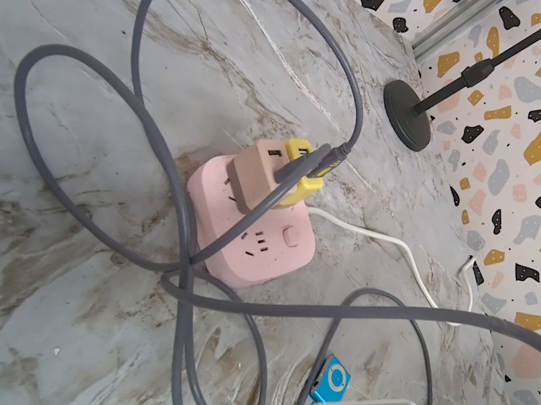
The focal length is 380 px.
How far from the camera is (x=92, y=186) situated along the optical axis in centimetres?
28.1

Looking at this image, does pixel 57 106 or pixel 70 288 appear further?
pixel 57 106

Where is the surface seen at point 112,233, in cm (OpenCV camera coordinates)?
(-9.8, 2.0, 27.6)

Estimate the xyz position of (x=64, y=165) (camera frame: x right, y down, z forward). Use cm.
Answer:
(-12.3, -2.0, 27.6)

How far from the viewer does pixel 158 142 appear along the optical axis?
309mm

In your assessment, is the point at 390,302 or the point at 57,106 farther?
the point at 390,302

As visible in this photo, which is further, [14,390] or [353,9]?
[353,9]

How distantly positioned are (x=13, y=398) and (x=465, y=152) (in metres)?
0.695

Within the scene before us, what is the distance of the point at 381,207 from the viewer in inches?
18.82

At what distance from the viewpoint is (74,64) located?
0.304m

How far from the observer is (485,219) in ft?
2.061

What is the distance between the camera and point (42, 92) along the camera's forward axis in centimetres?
28.5

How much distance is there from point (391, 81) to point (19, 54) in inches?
18.37

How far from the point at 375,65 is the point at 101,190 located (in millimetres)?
460

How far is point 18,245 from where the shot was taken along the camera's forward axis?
0.246 meters

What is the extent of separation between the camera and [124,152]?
30.2 cm

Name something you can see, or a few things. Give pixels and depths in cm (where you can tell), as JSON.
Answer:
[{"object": "pink power strip", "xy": [255, 242], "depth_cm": 30.2}, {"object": "yellow adapter", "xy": [308, 184]}, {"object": "brown adapter", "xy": [252, 173], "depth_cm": 28.3}, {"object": "thin white cord", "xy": [383, 236]}]

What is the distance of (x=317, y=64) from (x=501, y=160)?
38.1 cm
